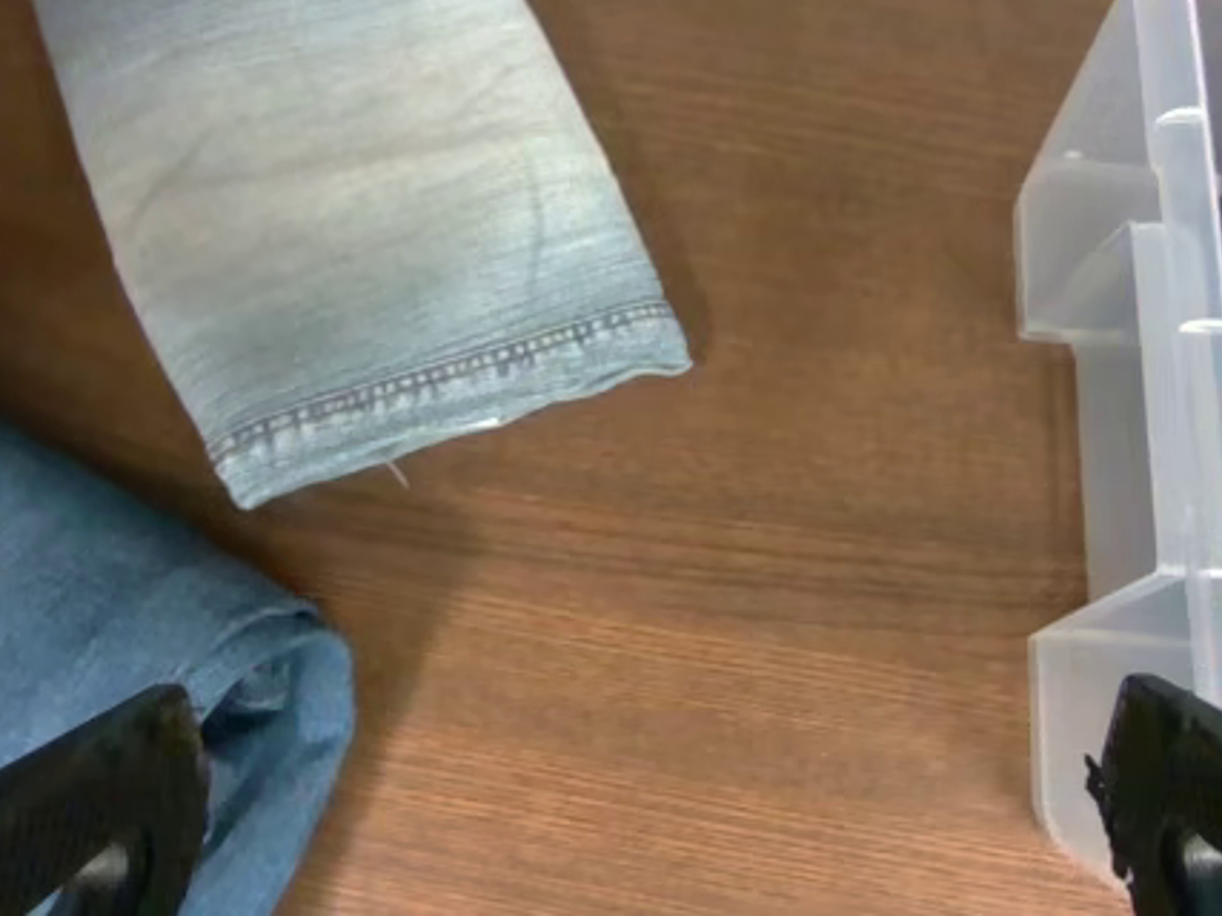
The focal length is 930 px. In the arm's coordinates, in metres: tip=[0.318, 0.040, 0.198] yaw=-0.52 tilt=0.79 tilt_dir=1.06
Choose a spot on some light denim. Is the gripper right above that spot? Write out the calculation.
Light denim: pixel (384, 267)
Where the gripper would land: (664, 728)
Gap right in the picture ≈ -0.089 m
Gap up in the picture ≈ 0.137 m
Picture right, in the arm's axes = (cos(yaw), sin(yaw)) = (cos(-0.52), sin(-0.52)) = (0.868, -0.497)
Picture up, in the arm's axes = (-sin(yaw), cos(yaw)) = (0.497, 0.868)
Move = gap right * picture right + gap up * picture up = -0.089 * (0.868, -0.497) + 0.137 * (0.497, 0.868) = (-0.009, 0.163) m
Goal = tip + move = (0.318, 0.040) + (-0.009, 0.163) = (0.309, 0.203) m
Length of the move = sqrt((-0.009)^2 + 0.163^2) = 0.163 m
Lined up (within 0.02 m)? 0.163 >= 0.02, so no
